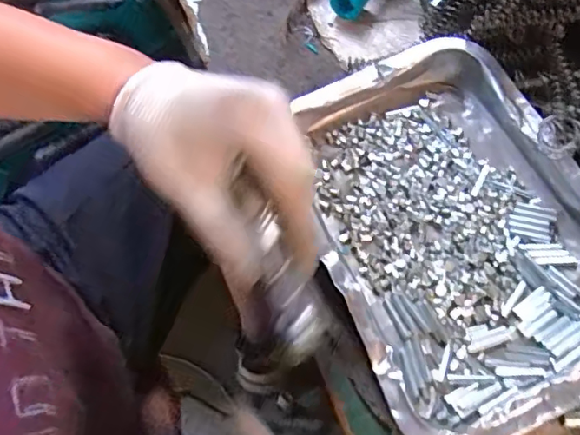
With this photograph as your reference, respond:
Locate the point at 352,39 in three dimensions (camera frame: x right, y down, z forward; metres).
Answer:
(0.054, -0.154, 0.451)

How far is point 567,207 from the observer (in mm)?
343

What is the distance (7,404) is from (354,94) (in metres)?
0.27

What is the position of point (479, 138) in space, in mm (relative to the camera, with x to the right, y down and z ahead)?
(144, -60, 389)

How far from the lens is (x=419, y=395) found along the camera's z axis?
12.62 inches

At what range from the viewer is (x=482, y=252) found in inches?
13.86

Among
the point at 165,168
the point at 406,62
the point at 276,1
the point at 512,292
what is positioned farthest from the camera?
the point at 276,1

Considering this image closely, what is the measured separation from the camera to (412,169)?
0.39 meters

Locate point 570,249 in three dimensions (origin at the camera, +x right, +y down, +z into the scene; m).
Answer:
(0.190, 0.022, 0.344)

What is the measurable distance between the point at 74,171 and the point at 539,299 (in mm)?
439

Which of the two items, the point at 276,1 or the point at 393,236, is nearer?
the point at 393,236

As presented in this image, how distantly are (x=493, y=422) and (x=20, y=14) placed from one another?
363 millimetres

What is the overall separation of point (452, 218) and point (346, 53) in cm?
17.2

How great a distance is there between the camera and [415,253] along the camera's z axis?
1.177 feet

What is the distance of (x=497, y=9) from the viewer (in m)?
0.35

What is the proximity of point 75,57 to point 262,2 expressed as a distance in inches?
8.25

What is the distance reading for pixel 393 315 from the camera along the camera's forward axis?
0.34m

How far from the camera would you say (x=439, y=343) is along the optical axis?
0.33 meters

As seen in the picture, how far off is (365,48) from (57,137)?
385mm

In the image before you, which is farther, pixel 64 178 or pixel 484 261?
pixel 64 178

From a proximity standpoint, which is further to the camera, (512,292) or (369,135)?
(369,135)

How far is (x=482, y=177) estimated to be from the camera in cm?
37.4

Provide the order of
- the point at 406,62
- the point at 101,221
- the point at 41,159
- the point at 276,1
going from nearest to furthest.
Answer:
the point at 406,62 < the point at 276,1 < the point at 101,221 < the point at 41,159
